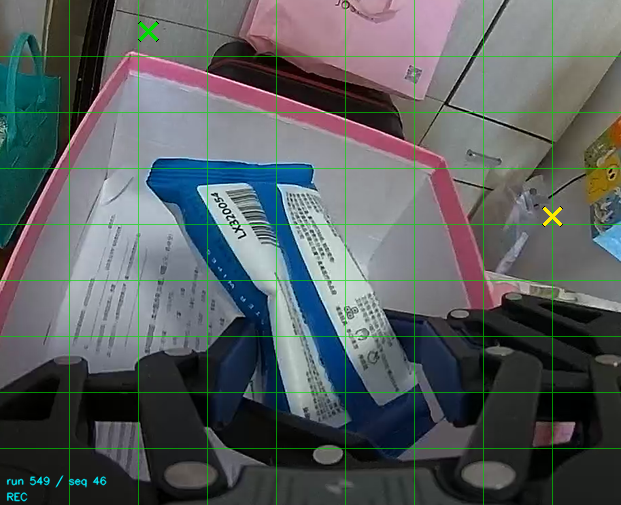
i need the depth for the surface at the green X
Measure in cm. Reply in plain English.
It's about 84.3 centimetres away.
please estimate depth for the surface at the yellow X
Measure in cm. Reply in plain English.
About 112.6 centimetres.
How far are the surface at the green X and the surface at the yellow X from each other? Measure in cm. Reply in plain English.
98.6 centimetres or so.
